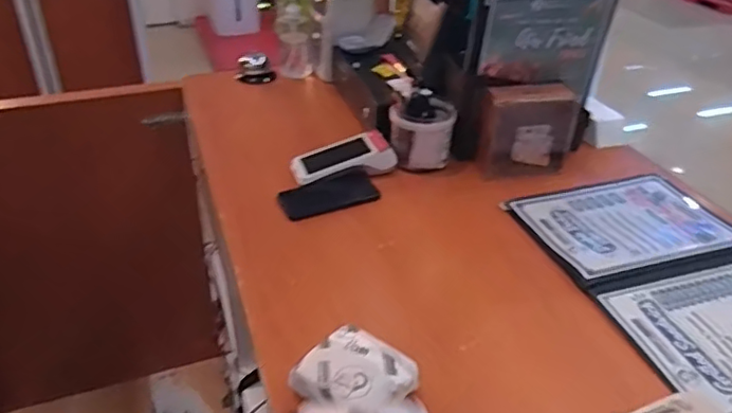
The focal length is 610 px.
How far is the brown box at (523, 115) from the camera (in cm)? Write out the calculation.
Edge pixels: (478, 129), (575, 129)
Actual span parallel to the image plane: about 17.3 cm
Apparent span = 575 - 478 = 97 px
Distance = focal length * actual span / apparent span = 610 * 17.3 / 97 = 108.8 cm
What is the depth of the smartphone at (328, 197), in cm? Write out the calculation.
Edge pixels: (279, 205), (372, 181)
Actual span parallel to the image plane: about 16.2 cm
Apparent span = sqrt((372 - 279)^2 + (205 - 181)^2) = 96 px
Distance = focal length * actual span / apparent span = 610 * 16.2 / 96 = 102.9 cm
